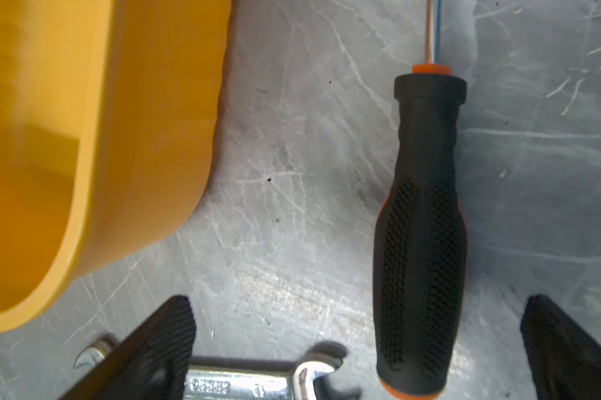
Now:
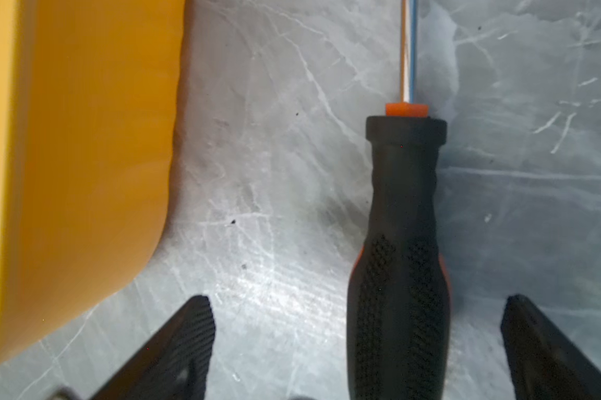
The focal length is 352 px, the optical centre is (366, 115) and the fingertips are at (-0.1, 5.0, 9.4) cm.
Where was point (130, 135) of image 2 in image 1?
[189, 92]
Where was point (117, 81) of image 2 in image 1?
[181, 43]
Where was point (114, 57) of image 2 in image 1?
[180, 21]
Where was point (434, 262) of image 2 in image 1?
[454, 205]
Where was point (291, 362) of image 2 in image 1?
[318, 307]
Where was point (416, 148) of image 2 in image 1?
[440, 101]
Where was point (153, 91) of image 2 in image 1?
[207, 57]
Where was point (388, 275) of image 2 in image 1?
[413, 212]
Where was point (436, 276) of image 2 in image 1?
[456, 218]
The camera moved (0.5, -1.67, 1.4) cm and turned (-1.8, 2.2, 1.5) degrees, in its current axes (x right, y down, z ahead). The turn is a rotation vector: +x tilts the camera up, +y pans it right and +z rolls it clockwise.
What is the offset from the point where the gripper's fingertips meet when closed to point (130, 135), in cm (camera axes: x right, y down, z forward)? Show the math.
Match in image 1: (189, 92)
Lens distortion: small
With the camera's turn undone = (189, 92) rotated by (1.8, -2.2, -1.5) degrees = (171, 85)
Disparity in y = 85 - 135 = -50 px
Pixels from centre = 85 - 115 = -30 px
Depth = (focal length * move down - pixels from centre * move ahead) / disparity = (352 * (-1.67) - (-30) * 1.4) / (-50) = (-587.84 - (-42)) / (-50) = -545.84 / (-50) = 10.9 cm
Right of the camera = (x - centre x) * depth / focal length = (130 - 366) * 10.9 / 352 = -7.3 cm
Down from the camera = (y - centre y) * depth / focal length = (135 - 115) * 10.9 / 352 = 0.6 cm
From the fingertips = (right, down, depth) - fingertips = (-7.3, 0.6, 10.9) - (-0.1, 5.0, 9.4) = (-7.2, -4.4, 1.5) cm
Between the fingers? no
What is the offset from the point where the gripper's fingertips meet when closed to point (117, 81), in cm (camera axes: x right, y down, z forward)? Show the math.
Match in image 1: (181, 43)
Lens distortion: small
With the camera's turn undone = (181, 43) rotated by (1.8, -2.2, -1.5) degrees = (160, 35)
Disparity in y = 35 - 81 = -46 px
Pixels from centre = 35 - 115 = -80 px
Depth = (focal length * move down - pixels from centre * move ahead) / disparity = (352 * (-1.67) - (-80) * 1.4) / (-46) = (-587.84 - (-112)) / (-46) = -475.84 / (-46) = 10.3 cm
Right of the camera = (x - centre x) * depth / focal length = (117 - 366) * 10.3 / 352 = -7.3 cm
Down from the camera = (y - centre y) * depth / focal length = (81 - 115) * 10.3 / 352 = -1.0 cm
From the fingertips = (right, down, depth) - fingertips = (-7.3, -1.0, 10.3) - (-0.1, 5.0, 9.4) = (-7.2, -6.0, 0.9) cm
Between the fingers? no
